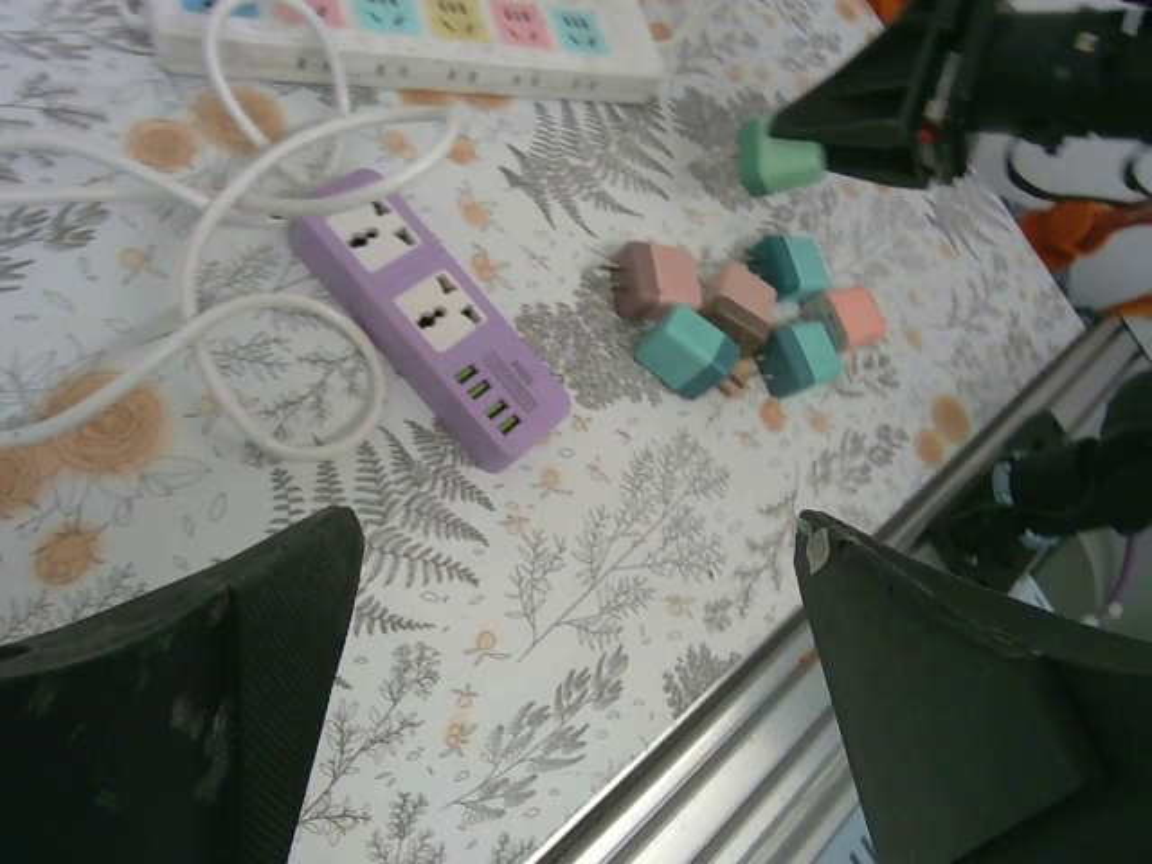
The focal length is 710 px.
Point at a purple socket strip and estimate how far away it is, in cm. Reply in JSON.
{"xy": [432, 315], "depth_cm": 33.7}
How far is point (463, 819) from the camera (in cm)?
30.1
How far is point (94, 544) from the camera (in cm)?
27.6
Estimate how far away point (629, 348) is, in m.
0.420
